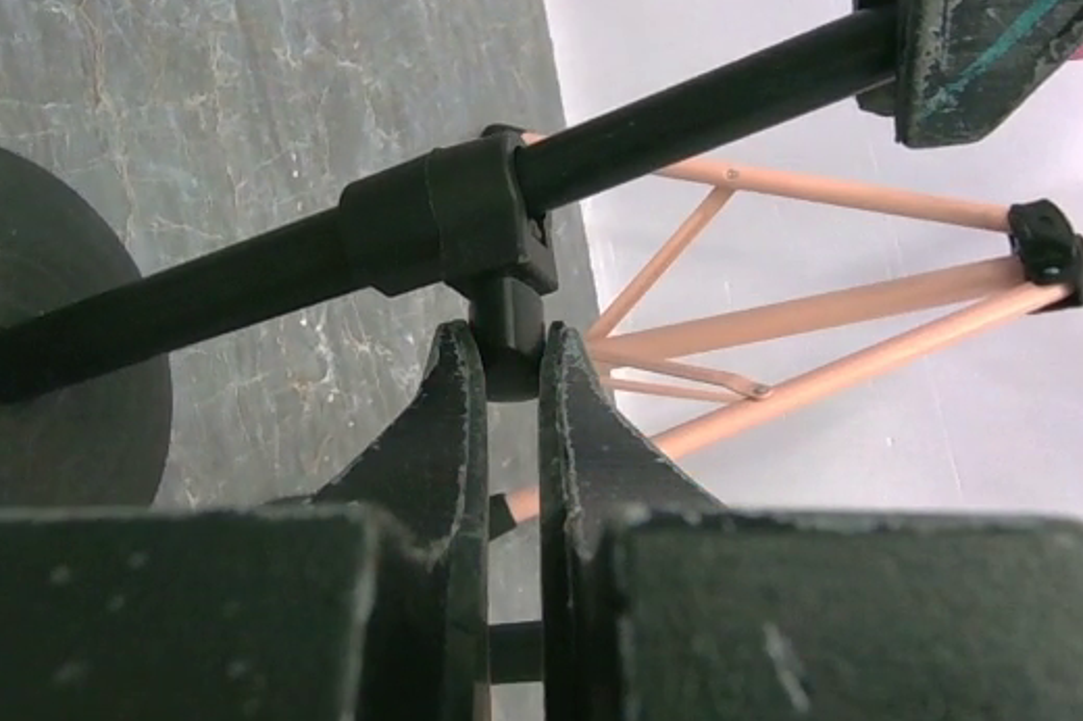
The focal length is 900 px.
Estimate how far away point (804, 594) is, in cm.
3.2
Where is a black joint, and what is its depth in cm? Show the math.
Position in the image: (1050, 249)
Edges: (1030, 203), (1077, 308)
Span in the image = sqrt((1077 - 1030)^2 + (308 - 203)^2) = 115 px
Real span ≈ 5.4 cm
Distance from the camera = focal length * real span / span in the image = 900 * 5.4 / 115 = 42.3 cm
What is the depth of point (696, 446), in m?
0.416
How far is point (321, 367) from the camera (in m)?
0.344
